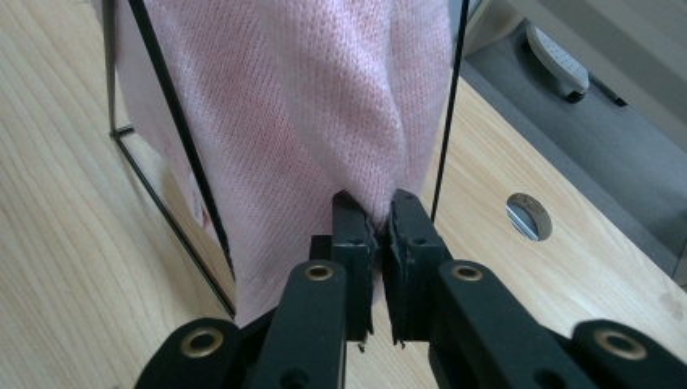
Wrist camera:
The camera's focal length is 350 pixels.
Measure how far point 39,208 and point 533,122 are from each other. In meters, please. 1.574
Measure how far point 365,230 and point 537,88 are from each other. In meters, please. 1.767
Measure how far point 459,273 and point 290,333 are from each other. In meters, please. 0.035
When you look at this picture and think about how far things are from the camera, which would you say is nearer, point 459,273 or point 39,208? point 459,273
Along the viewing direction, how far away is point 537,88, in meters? 1.553
